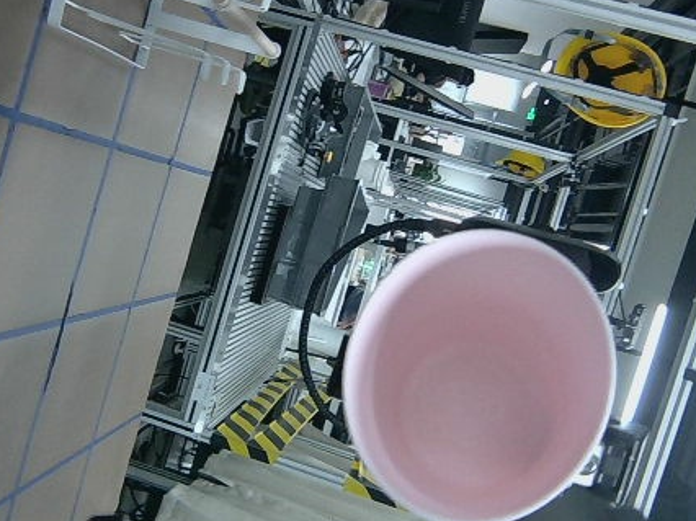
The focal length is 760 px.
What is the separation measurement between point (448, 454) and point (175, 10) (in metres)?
0.832

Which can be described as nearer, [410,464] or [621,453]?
[410,464]

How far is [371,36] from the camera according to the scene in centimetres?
204.2

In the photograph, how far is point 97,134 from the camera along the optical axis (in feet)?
2.986

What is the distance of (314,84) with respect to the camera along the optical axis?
216.4 centimetres

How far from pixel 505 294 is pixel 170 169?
3.099 ft

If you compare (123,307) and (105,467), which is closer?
(123,307)

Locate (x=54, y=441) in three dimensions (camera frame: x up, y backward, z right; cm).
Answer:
(-26.0, -106.4, -42.0)

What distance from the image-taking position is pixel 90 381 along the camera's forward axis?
1.131 metres

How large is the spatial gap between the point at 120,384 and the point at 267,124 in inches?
37.56

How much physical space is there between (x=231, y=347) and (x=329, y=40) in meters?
0.916

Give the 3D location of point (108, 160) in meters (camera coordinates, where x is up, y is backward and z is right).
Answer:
(0.129, -0.965, -0.310)

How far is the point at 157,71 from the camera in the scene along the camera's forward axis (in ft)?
3.382

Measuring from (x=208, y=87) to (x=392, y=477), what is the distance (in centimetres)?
106.0

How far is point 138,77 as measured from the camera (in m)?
0.971

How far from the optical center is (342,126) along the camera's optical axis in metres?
2.528

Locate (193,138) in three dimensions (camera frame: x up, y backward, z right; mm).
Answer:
(207, -1263, -261)

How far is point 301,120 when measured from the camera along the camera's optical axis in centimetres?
212.6

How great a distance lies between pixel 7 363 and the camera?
0.856m

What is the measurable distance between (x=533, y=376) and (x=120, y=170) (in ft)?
2.602

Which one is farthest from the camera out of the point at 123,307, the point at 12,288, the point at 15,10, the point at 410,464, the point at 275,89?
the point at 275,89

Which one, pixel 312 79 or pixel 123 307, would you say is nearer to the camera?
pixel 123 307

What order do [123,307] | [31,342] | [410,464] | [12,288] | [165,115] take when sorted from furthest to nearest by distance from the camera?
[123,307] → [165,115] → [31,342] → [12,288] → [410,464]
